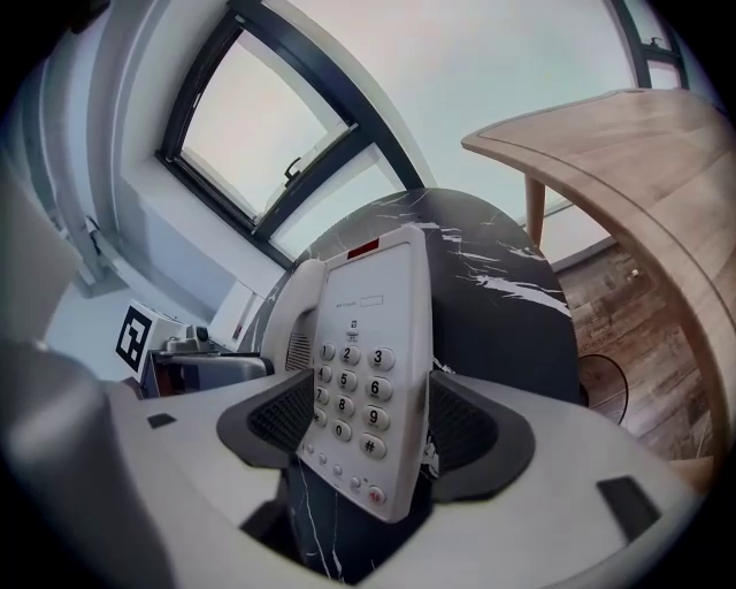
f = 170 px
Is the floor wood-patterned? Yes, it is
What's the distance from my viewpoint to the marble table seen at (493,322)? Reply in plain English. The marble table seen at (493,322) sits about 119 millimeters away.
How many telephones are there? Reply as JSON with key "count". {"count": 1}
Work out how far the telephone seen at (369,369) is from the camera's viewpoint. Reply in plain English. The telephone seen at (369,369) sits about 107 millimeters away.
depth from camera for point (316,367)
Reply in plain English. Approximately 141 millimeters.
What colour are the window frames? Dark grey or black
